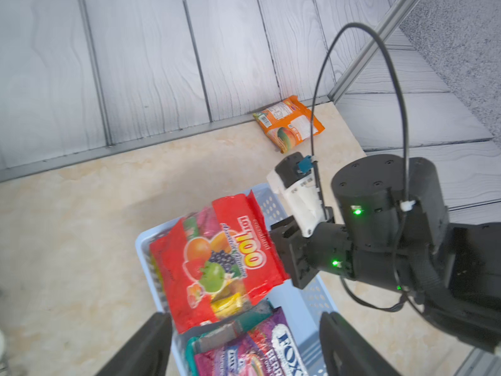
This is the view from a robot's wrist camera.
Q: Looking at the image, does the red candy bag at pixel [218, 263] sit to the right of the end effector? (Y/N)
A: N
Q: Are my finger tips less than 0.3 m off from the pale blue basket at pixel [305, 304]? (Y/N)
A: N
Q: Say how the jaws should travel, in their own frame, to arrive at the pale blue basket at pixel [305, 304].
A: right by 0.129 m, then down by 0.277 m, then forward by 0.223 m
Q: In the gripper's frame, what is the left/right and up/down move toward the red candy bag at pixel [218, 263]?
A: left by 0.030 m, then down by 0.126 m
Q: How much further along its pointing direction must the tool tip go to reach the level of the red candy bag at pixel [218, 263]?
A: 0.167 m
